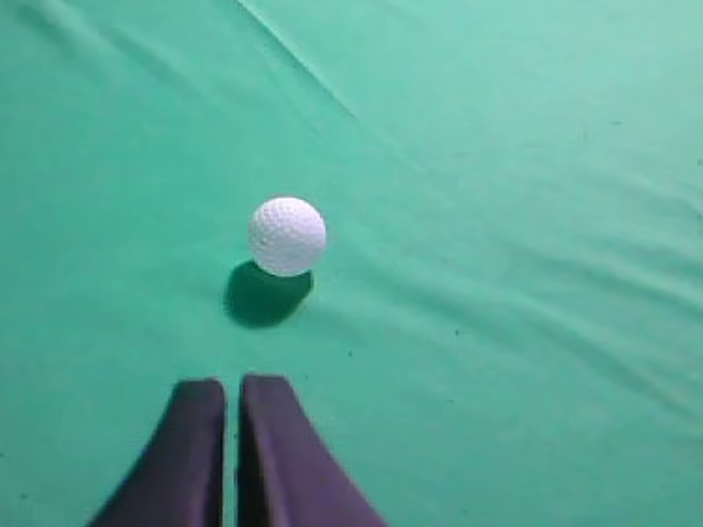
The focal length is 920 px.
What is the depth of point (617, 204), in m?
0.496
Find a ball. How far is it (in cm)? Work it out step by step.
Location: (286, 232)
Opposite edges: (287, 197), (287, 275)
Size in pixels = 275 − 197 = 78 px
Physical size ≈ 3.8 cm
Depth = focal length × physical size / size in pixels = 920 × 3.8 / 78 = 44.8 cm
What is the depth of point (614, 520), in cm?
35.5
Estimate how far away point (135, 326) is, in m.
0.441
